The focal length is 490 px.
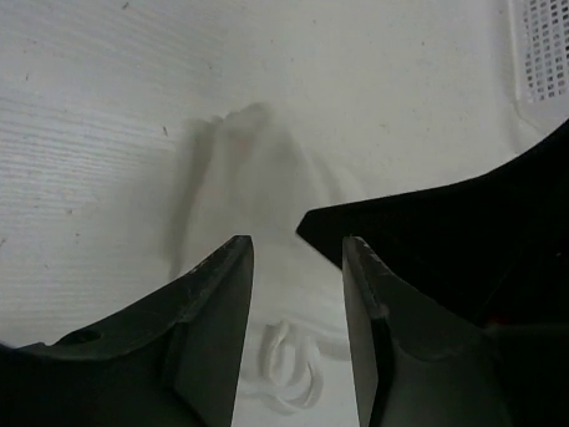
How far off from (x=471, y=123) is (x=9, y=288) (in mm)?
466

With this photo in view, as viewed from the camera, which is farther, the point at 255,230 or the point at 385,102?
the point at 385,102

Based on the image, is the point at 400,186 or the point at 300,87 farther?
the point at 400,186

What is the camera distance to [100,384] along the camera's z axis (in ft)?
0.166

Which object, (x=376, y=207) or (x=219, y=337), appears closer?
(x=219, y=337)

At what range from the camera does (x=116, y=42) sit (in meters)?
0.238

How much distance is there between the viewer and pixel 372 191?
0.376 meters

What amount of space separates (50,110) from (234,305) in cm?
14.1

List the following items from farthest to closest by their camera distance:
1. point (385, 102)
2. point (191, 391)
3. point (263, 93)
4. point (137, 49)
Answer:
point (385, 102), point (263, 93), point (137, 49), point (191, 391)

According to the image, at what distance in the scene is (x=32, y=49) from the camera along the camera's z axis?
21.1 cm

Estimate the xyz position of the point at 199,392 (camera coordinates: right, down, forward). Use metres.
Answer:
(-0.016, 0.033, 0.092)

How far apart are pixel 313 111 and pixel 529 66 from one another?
0.429 meters

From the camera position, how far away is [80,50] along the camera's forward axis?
0.225 metres

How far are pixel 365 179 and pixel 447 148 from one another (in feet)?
0.486

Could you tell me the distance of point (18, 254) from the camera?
20.1 cm

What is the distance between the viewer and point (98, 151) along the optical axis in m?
0.227

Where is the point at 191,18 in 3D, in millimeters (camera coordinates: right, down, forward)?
(-52, -109, 269)

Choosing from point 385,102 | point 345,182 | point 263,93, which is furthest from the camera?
point 385,102

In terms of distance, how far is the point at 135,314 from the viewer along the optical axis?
9.0 cm

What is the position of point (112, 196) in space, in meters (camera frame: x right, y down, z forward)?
(-0.080, -0.008, 0.230)

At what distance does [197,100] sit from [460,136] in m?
0.325

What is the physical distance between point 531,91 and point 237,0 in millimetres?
473

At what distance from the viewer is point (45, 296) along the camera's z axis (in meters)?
0.207
